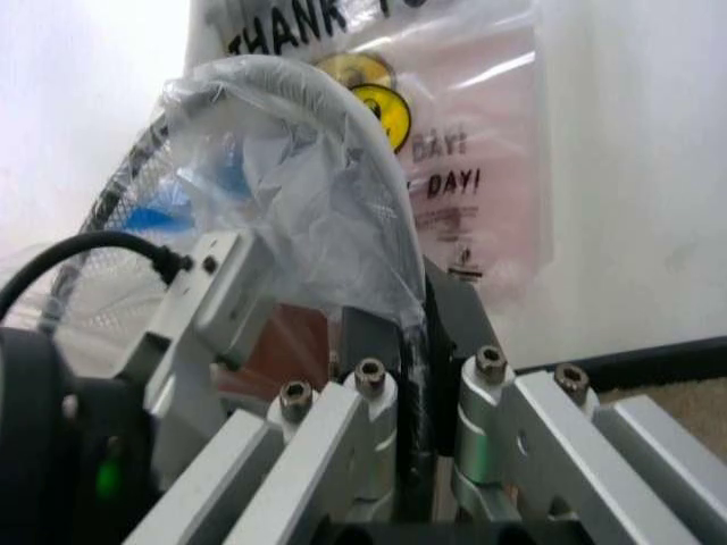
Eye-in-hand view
Depth of point x=686, y=73 from the viewer? Answer: Point x=686, y=73 sits about 13.2 inches away.
Estimate the extra distance from the camera to point x=158, y=75 compared with point x=520, y=64. Answer: That's about 4.3 inches.
What is the distance between point x=679, y=145 and point x=721, y=228, measured point to point? Answer: It comes to 3.9 inches.
Can you tell how far point x=709, y=357 is from the camera? Answer: It's roughly 18.2 inches from the lens.
